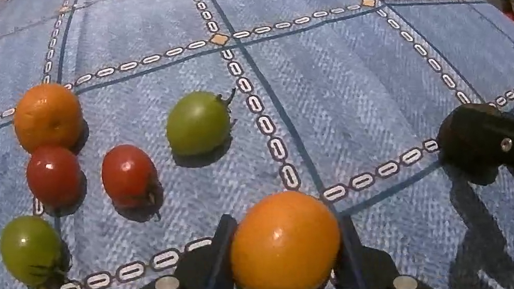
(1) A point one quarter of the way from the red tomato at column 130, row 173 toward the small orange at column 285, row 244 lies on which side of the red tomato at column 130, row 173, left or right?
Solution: right
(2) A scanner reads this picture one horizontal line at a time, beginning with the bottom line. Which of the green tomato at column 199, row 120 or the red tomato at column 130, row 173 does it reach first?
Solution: the red tomato
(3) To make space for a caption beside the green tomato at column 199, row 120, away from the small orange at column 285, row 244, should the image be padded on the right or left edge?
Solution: left
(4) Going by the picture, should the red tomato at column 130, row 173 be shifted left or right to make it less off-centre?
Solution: right
